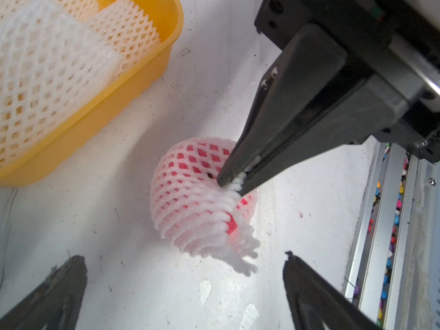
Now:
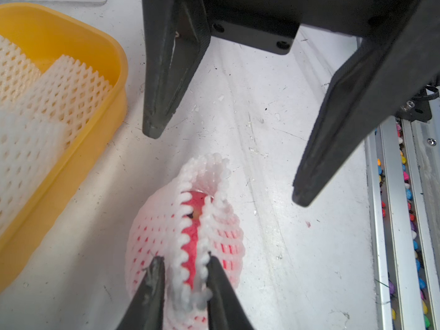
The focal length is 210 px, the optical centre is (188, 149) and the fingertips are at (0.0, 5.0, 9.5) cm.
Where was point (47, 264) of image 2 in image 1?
[71, 175]
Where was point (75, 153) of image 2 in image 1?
[121, 85]
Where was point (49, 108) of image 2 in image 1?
[106, 39]
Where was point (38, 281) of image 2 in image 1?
[61, 187]
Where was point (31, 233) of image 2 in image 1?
[70, 141]
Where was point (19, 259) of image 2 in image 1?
[54, 160]
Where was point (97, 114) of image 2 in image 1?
[145, 59]
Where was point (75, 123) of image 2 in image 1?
[123, 61]
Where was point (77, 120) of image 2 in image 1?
[126, 60]
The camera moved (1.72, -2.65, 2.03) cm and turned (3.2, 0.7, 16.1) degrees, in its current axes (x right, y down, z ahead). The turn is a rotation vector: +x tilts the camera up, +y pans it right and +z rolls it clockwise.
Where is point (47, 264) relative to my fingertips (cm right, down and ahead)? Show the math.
Same point in image 1: (71, 175)
Lens distortion: small, but non-square pixels can throw off triangulation
Estimated depth ≈ 17.9 cm
Right of the camera ≈ -12.1 cm
Down from the camera ≈ 9.2 cm
Offset = (right, down, depth) - fingertips = (-12.1, 9.2, 17.9) - (0.0, 5.0, 9.5) = (-12.1, 4.2, 8.4) cm
Between the fingers? no
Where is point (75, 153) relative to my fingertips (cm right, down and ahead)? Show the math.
Same point in image 1: (121, 85)
Lens distortion: small, but non-square pixels can throw off triangulation
Estimated depth ≈ 15.4 cm
Right of the camera = (x - centre x) · depth / focal length = (75 - 188) · 15.4 / 210 = -8.3 cm
Down from the camera = (y - centre y) · depth / focal length = (153 - 149) · 15.4 / 210 = 0.3 cm
Offset = (right, down, depth) - fingertips = (-8.3, 0.3, 15.4) - (0.0, 5.0, 9.5) = (-8.3, -4.7, 5.9) cm
Between the fingers? no
